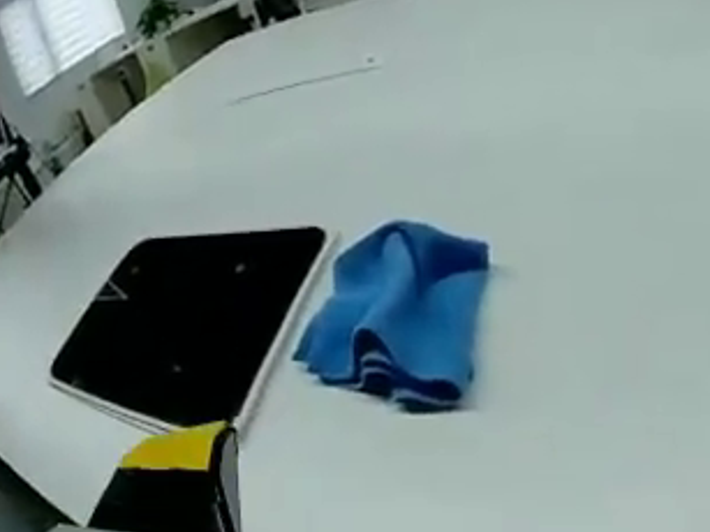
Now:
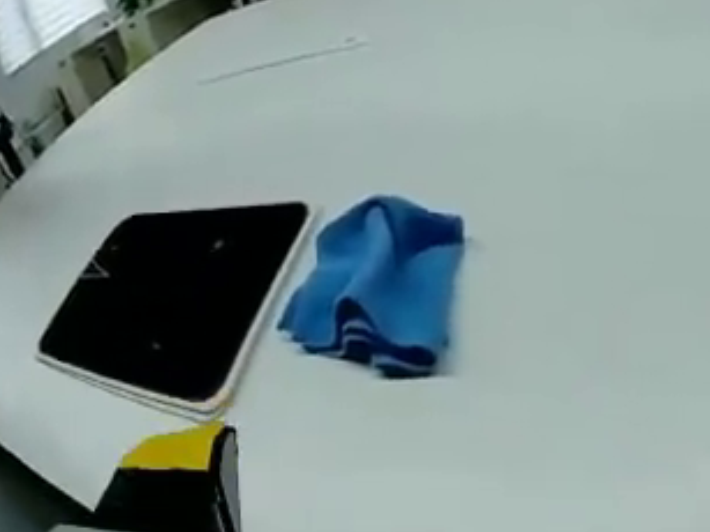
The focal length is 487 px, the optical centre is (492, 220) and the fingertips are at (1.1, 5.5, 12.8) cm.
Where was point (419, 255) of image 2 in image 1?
[441, 282]
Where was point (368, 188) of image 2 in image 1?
[387, 213]
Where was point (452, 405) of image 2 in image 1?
[471, 438]
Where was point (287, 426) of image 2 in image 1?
[303, 457]
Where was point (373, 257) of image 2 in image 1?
[392, 287]
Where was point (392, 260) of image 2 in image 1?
[413, 289]
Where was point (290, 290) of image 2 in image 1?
[306, 318]
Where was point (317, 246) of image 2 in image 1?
[335, 273]
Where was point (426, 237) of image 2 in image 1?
[449, 263]
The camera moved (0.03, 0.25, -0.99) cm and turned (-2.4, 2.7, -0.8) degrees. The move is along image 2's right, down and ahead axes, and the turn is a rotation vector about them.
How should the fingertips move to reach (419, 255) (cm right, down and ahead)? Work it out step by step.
In image 1: (441, 282)
Lens distortion: small
With the camera's turn undone = (441, 282) rotated by (2.4, -2.7, 0.8) degrees = (417, 261)
Shift in y = 261 − 255 = 6 px, too small to triangulate
Estimated depth ≈ 25.7 cm
Right of the camera = (x − centre x) × depth ÷ focal length = (419 − 492) × 25.7 ÷ 487 = -3.9 cm
Down from the camera = (y − centre y) × depth ÷ focal length = (255 − 220) × 25.7 ÷ 487 = 1.8 cm
From the fingertips = (right, down, depth) − fingertips = (-3.9, 1.8, 25.7) − (1.1, 5.5, 12.8) = (-5.0, -3.7, 12.9) cm
Between the fingers? no
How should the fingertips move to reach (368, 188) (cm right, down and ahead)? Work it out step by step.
In image 1: (387, 213)
Lens distortion: small
With the camera's turn undone = (387, 213) rotated by (2.4, -2.7, 0.8) degrees = (363, 191)
Shift in x = 363 − 368 = -5 px, too small to triangulate
Estimated depth ≈ 33.0 cm
Right of the camera ≈ -8.6 cm
Down from the camera ≈ -2.2 cm
From the fingertips = (right, down, depth) − fingertips = (-8.6, -2.2, 33.0) − (1.1, 5.5, 12.8) = (-9.7, -7.7, 20.2) cm
Between the fingers? no
